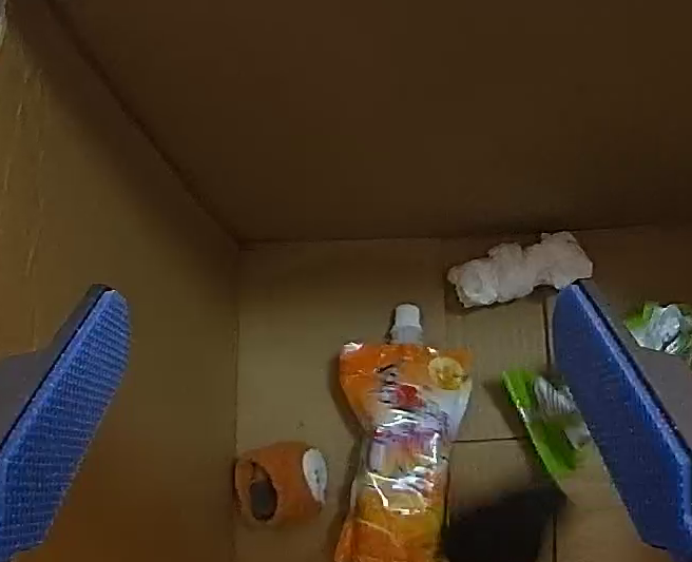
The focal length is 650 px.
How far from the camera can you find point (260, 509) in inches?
15.40

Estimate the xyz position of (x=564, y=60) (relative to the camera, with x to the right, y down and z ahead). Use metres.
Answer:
(0.081, -0.078, 0.217)

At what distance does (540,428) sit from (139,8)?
332 mm

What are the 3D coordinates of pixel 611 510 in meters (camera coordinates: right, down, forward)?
(0.168, 0.158, 0.381)

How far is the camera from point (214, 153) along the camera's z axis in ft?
0.994

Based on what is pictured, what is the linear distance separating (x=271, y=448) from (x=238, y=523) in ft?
0.194

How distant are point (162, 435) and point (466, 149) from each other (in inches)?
7.79

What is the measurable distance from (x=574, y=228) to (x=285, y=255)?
196mm

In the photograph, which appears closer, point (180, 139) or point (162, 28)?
point (162, 28)

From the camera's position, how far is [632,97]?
9.61 inches

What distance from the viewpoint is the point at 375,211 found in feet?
1.250

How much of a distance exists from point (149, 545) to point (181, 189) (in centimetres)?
18.4

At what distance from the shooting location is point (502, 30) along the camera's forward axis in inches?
7.87

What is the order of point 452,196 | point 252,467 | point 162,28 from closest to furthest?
point 162,28 → point 452,196 → point 252,467

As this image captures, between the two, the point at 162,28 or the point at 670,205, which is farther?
the point at 670,205

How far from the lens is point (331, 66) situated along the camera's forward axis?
226 millimetres

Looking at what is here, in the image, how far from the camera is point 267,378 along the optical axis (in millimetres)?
424

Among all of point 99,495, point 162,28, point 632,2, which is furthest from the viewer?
point 99,495

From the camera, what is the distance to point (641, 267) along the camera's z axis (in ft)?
1.347

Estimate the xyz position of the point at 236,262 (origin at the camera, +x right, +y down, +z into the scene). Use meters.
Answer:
(-0.074, -0.012, 0.437)

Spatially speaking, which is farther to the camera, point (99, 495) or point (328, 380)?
point (328, 380)

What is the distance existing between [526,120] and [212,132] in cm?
13.9

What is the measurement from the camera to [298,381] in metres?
0.422
